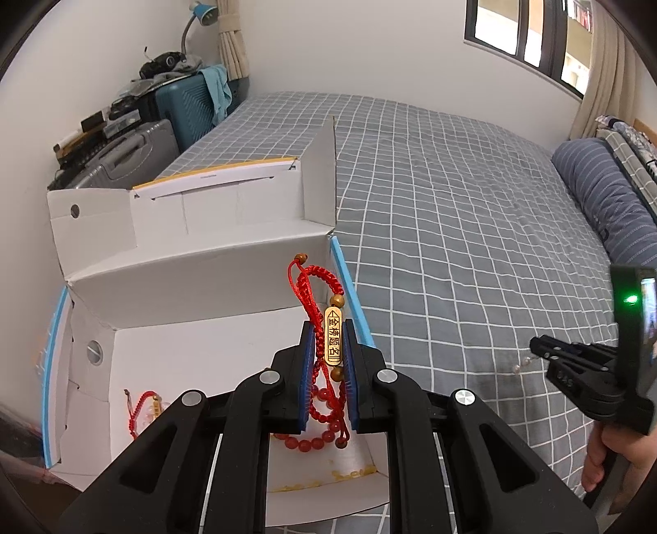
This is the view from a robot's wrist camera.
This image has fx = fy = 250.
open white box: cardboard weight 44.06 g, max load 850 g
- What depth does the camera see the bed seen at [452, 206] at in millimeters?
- about 508 mm
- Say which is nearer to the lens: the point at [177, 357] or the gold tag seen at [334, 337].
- the gold tag seen at [334, 337]
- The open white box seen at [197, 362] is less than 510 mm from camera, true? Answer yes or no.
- yes
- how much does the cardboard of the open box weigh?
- 44.06 g
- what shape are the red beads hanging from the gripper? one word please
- round
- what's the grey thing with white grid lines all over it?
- it's a bed with a checked cover on it.
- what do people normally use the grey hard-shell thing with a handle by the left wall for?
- it's a suitcase, used for carrying clothes and belongings when traveling.
